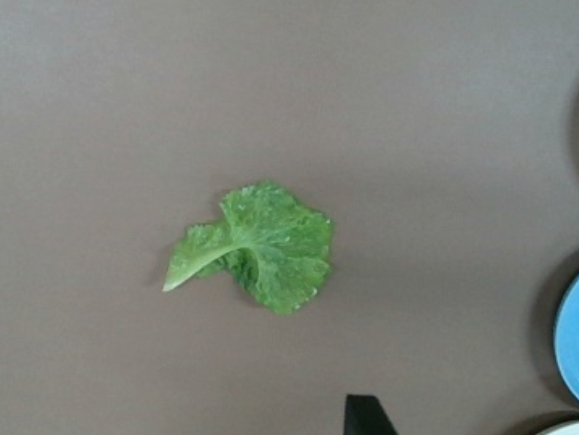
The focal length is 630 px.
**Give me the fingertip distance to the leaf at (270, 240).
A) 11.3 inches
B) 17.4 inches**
B

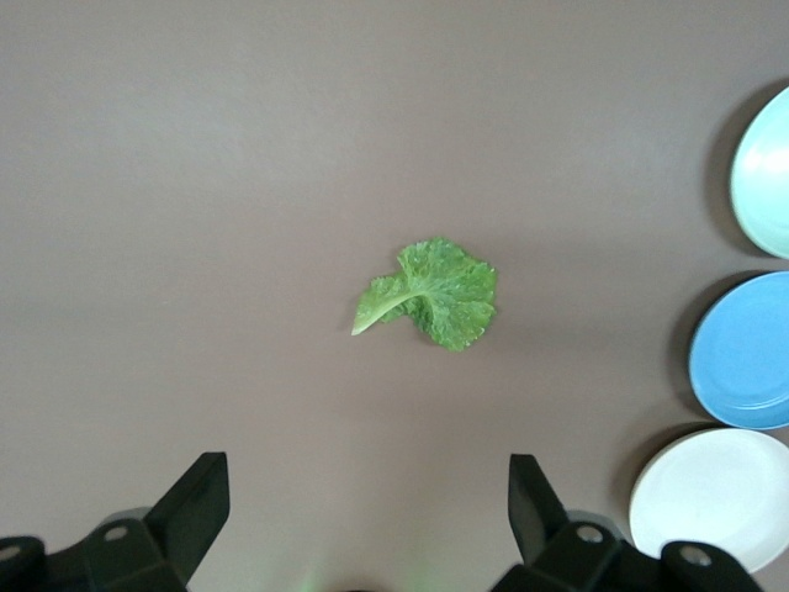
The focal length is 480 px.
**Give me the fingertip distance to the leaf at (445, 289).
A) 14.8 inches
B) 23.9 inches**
A

